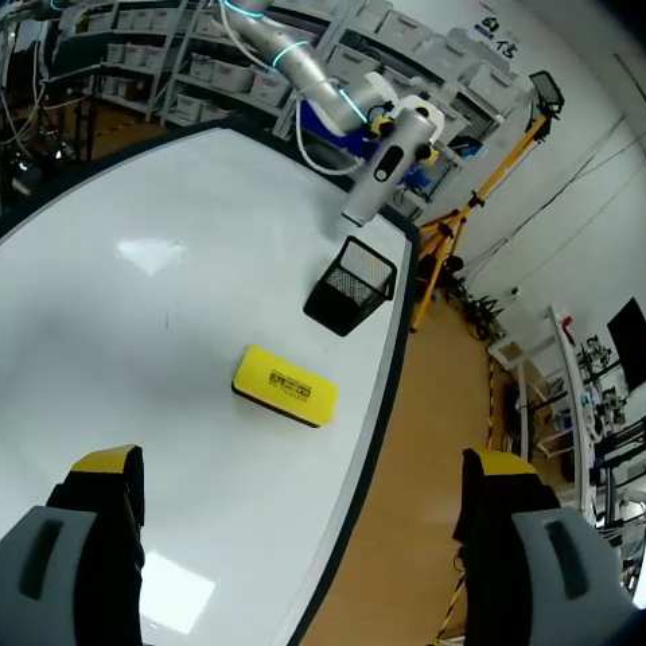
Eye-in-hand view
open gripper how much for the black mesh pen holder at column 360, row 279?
Roughly 73 mm
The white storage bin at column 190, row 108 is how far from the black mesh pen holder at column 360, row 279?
Roughly 2470 mm
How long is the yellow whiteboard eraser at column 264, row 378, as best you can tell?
Roughly 107 mm
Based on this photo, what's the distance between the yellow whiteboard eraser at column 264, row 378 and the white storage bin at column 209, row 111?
Roughly 2382 mm
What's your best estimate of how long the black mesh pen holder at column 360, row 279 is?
Roughly 117 mm
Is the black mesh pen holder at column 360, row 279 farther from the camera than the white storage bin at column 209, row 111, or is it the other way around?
The white storage bin
